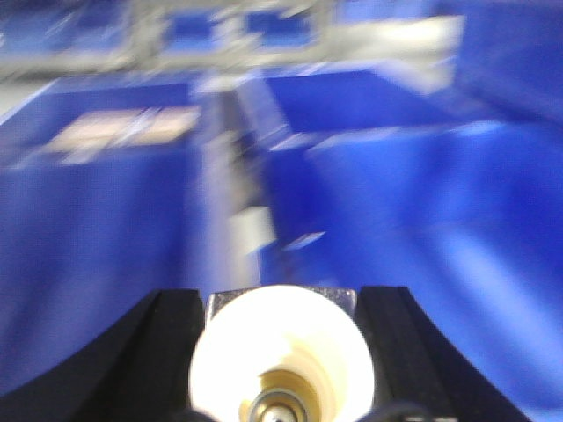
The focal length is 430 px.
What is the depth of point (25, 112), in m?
0.792
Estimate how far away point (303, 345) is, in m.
0.115
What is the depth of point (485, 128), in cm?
61.6
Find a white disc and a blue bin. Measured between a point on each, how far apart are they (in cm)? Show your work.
White disc: pixel (284, 329), depth ~ 11.4 cm
Blue bin: pixel (104, 230), depth ~ 55.1 cm
Difference across the image ~ 21.3 cm
Depth difference = 55.1 - 11.4 = 43.7 cm
Distance = sqrt(difference across the image**2 + depth difference**2) = sqrt(21.3**2 + 43.7**2) = 48.6 cm
